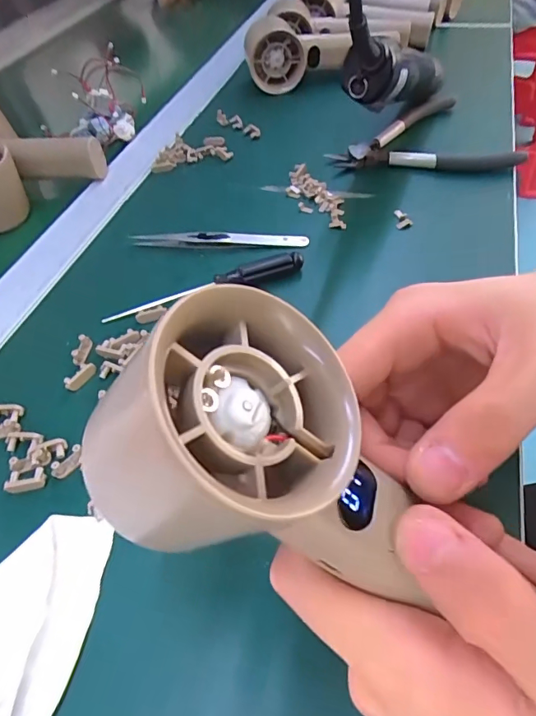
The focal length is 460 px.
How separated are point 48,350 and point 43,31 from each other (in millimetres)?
1207

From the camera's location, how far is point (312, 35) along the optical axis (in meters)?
0.464

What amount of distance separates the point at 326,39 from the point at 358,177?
0.658 feet

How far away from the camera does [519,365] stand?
140mm

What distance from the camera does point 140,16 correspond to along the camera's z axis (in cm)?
120.9

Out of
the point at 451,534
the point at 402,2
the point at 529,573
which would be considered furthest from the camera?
the point at 402,2

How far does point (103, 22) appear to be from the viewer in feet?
4.189

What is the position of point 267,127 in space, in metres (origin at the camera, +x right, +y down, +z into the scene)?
(0.000, -0.215, 0.429)

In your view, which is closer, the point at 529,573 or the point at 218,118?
the point at 529,573

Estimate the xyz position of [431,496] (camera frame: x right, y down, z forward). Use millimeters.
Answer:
(48, 40, 134)

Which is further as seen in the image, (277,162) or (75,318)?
(277,162)

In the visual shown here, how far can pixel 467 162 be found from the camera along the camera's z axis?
357mm

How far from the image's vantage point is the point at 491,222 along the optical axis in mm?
344

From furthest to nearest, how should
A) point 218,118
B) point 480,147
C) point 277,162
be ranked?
point 480,147 → point 218,118 → point 277,162

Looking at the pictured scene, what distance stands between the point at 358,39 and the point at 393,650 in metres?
0.297

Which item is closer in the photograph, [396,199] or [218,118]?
[396,199]

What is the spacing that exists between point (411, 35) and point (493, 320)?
48.9 centimetres

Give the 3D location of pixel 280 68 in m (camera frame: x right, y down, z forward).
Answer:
(0.013, -0.292, 0.464)

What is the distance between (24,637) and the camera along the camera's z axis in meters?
0.186

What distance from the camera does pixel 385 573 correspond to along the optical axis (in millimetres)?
128

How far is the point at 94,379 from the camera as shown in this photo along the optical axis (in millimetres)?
264

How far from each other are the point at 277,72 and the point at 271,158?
13.6cm

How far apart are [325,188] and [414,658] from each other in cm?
32.2
